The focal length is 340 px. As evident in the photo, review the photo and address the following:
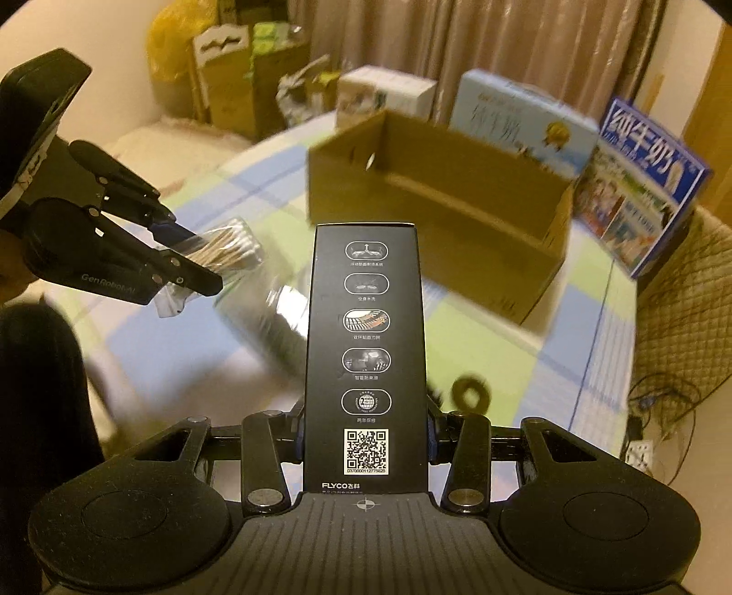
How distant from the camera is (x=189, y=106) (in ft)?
4.153

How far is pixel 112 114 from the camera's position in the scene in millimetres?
1108

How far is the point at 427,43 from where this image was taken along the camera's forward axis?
117.4 cm

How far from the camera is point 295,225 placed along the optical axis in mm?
490

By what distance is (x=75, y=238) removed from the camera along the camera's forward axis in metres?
0.136

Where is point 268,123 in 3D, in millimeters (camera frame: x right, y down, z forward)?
(-395, -788, 1199)

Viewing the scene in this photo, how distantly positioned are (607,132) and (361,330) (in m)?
0.663

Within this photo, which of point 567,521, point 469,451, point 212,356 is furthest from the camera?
point 212,356

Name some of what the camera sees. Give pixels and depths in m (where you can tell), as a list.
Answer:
- dark ring [471,394]
- black FLYCO box [366,348]: 0.116 m

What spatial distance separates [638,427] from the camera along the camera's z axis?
633mm

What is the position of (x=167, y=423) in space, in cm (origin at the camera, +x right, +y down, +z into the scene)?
(-20.2, 10.9, 29.6)

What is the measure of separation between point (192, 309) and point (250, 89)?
3.525 feet

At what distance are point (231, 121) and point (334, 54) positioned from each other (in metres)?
0.769

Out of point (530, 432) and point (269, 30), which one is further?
point (269, 30)

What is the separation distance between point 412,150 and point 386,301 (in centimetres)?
50.6

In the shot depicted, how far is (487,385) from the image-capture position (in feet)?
1.195

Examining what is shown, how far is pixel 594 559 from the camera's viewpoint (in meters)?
0.034

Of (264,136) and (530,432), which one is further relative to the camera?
(264,136)
